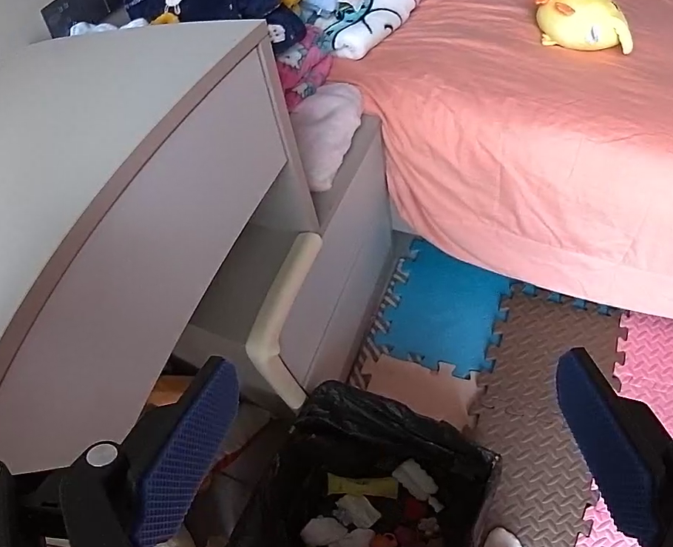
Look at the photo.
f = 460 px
> Is the spot at pixel <329, 499> more remote from the camera than the spot at pixel <474, 465>? Return JSON.
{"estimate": true}
> Find the real distance, not the image one, between the spot at pixel <398, 147> and the spot at pixel <319, 289>. (Unit: mm) Return JSON.
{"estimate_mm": 313}
> What's the spatial distance between the spot at pixel <346, 109> and the spot at pixel <474, 465> (mm)? Return JSON.
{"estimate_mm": 619}
